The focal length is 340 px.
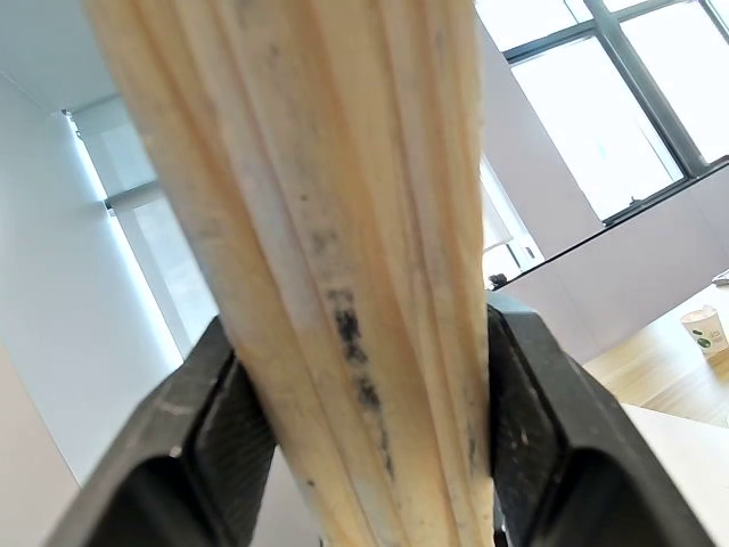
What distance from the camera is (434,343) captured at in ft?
0.195

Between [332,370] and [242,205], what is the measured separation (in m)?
0.031

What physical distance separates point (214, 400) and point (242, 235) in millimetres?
28

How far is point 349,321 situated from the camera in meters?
0.058

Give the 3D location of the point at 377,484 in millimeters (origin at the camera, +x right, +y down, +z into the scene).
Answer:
(1, 40, 70)

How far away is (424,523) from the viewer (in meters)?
0.075

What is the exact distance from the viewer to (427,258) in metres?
0.056

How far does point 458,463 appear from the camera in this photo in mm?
69

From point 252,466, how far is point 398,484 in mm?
29

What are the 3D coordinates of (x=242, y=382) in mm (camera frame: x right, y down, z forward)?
(-24, 18, 63)

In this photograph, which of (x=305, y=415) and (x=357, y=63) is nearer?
(x=357, y=63)

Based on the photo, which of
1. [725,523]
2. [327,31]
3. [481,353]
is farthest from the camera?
[725,523]

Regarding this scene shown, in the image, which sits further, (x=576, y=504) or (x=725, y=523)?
(x=725, y=523)

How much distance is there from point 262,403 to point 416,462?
3.2 cm

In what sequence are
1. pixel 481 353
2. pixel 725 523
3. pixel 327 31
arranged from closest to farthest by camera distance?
1. pixel 327 31
2. pixel 481 353
3. pixel 725 523

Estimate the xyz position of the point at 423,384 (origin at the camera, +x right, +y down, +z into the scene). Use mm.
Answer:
(9, 18, 61)

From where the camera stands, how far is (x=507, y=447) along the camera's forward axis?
0.063 m

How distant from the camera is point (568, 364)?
0.061 metres

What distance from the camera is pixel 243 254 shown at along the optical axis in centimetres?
5.6

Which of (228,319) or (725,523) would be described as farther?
(725,523)

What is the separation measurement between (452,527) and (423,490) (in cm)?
1.5

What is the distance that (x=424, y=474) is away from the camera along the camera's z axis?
6.9cm

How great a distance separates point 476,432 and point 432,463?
11mm
